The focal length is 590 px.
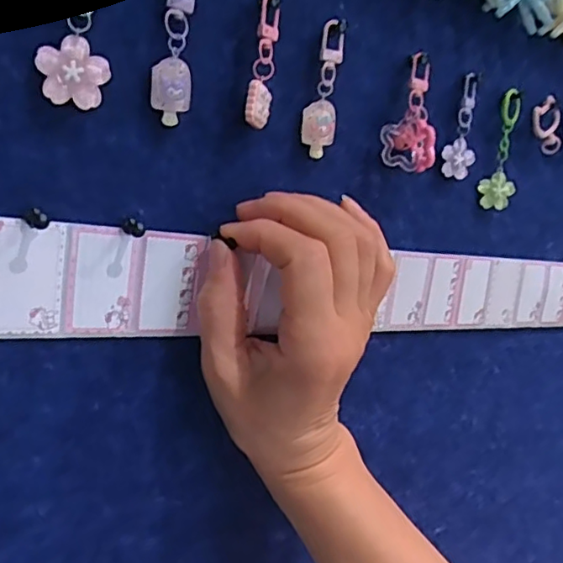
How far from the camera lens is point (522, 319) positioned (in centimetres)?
44.4

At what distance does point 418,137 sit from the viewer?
33.6 cm

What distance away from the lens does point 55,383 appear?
10.53 inches

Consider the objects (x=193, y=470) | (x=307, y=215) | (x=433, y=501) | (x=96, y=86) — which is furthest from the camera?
(x=433, y=501)

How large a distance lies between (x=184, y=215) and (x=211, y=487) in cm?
15.2

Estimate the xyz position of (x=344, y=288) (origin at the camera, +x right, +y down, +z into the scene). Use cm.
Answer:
(2.8, 0.3, 26.7)

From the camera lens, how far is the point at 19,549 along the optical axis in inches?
10.74

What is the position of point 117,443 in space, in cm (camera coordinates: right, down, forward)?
(-8.1, 8.0, 29.1)

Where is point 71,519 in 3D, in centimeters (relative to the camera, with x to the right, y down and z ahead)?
(-10.2, 11.6, 28.5)

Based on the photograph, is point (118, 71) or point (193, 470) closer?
point (118, 71)

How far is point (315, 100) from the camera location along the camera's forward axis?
31.0 centimetres

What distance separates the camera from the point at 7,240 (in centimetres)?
24.4

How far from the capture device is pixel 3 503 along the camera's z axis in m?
0.265

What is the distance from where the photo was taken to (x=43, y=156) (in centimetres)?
24.7

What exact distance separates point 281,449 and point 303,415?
2.6 centimetres

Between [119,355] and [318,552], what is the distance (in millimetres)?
141

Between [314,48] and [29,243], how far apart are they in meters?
0.173

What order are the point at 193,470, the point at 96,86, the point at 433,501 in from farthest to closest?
1. the point at 433,501
2. the point at 193,470
3. the point at 96,86

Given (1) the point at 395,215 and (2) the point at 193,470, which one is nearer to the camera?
(2) the point at 193,470

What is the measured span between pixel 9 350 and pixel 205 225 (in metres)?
0.106

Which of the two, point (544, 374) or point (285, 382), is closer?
point (285, 382)

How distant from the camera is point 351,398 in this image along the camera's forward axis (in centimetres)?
37.1

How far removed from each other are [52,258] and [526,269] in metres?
0.334
